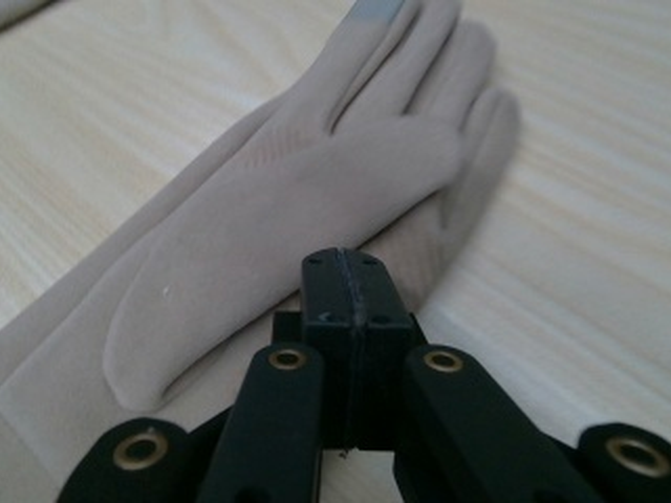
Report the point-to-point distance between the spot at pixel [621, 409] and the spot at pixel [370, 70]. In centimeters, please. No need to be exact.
12cm
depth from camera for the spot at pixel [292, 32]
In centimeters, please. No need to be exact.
The depth is 18cm.
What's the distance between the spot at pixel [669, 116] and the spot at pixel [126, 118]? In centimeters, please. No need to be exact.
Close to 19cm.
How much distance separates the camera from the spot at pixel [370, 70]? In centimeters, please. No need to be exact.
Approximately 16cm.
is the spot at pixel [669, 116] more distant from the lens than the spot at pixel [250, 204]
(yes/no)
Yes
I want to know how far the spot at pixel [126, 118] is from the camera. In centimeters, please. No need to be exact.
Maybe 16cm.
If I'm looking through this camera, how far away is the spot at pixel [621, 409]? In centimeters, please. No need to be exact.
12cm or so.
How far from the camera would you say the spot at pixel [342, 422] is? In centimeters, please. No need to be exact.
It's about 8cm away.
